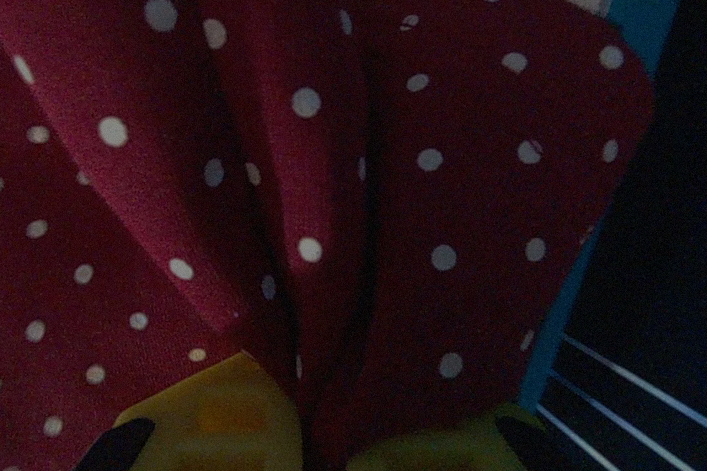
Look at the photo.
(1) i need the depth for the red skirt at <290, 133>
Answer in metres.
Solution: ~0.062 m
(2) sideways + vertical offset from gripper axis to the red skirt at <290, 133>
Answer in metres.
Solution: Left by 0.004 m, up by 0.051 m
